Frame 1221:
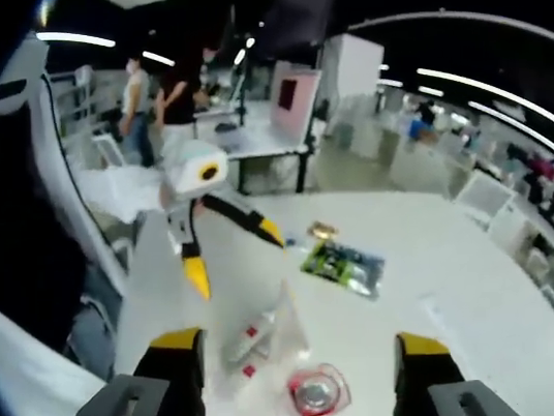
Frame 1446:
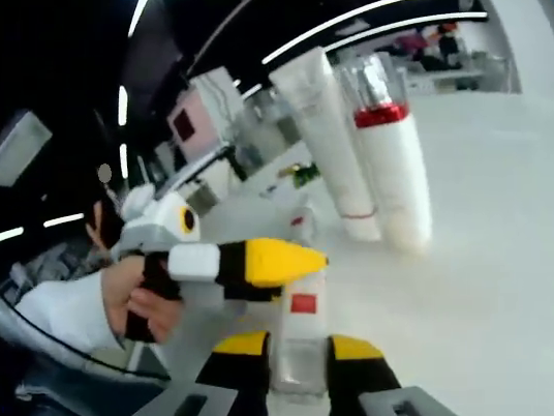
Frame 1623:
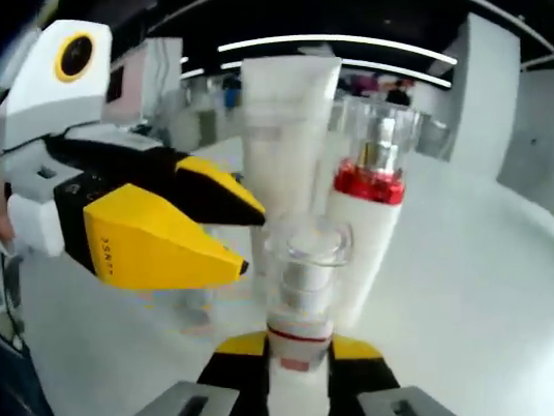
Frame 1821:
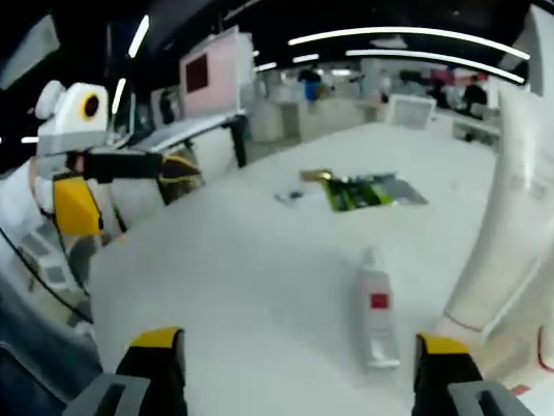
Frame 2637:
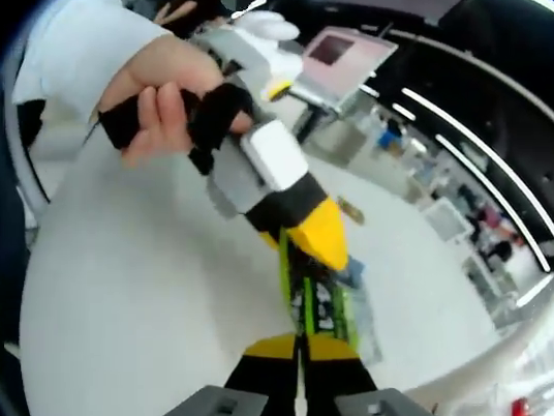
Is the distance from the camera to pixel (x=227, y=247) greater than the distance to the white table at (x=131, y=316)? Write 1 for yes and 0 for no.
1
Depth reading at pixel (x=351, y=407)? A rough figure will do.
about 4 centimeters
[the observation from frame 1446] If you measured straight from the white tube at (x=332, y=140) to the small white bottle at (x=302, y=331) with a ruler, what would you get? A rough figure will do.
about 14 centimeters
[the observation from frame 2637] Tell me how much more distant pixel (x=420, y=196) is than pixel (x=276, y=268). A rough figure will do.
about 195 centimeters
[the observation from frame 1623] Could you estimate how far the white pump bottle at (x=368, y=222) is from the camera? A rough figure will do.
about 10 centimeters
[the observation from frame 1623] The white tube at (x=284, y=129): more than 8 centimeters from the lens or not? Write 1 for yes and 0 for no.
1
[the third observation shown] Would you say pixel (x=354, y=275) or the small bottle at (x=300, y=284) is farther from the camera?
pixel (x=354, y=275)
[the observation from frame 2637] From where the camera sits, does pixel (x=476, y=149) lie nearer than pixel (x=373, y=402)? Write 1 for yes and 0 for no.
0
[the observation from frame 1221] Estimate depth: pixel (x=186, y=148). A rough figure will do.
about 24 centimeters
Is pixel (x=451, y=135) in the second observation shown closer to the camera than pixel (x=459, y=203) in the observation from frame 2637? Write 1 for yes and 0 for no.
1
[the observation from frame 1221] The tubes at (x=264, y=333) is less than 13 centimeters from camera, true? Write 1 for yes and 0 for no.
0
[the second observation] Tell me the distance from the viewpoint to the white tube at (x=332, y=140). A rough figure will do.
about 17 centimeters
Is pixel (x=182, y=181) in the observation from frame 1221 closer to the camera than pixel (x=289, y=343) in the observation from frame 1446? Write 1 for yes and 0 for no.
0
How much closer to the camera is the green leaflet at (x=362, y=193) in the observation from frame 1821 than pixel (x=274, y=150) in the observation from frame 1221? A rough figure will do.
30 centimeters
